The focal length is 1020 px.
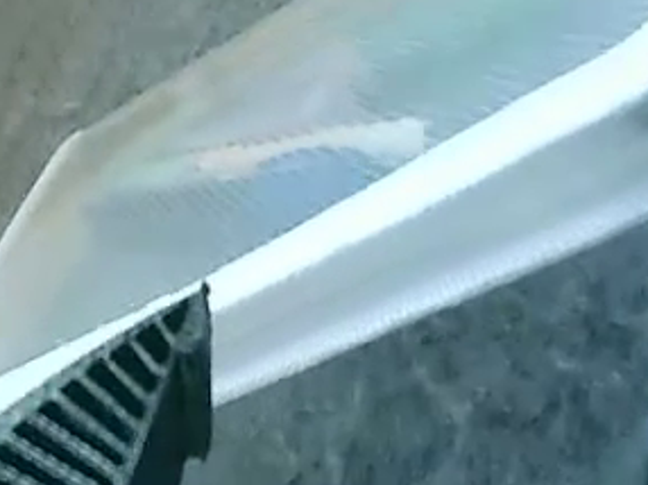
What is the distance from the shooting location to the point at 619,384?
200 mm

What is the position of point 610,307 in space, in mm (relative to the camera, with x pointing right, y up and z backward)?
(55, -12, -206)

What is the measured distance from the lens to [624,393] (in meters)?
0.199

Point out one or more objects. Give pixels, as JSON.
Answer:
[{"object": "pouch", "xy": [424, 71]}]

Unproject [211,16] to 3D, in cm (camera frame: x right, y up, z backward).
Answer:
(-3.6, 7.3, -32.6)

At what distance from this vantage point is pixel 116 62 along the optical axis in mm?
356

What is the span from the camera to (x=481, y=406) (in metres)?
0.218

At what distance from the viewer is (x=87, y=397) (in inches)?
4.28

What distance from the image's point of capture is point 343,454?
0.774 ft

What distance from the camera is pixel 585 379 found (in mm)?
205

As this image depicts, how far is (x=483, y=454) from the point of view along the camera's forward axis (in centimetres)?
21.4

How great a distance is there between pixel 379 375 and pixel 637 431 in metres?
0.061
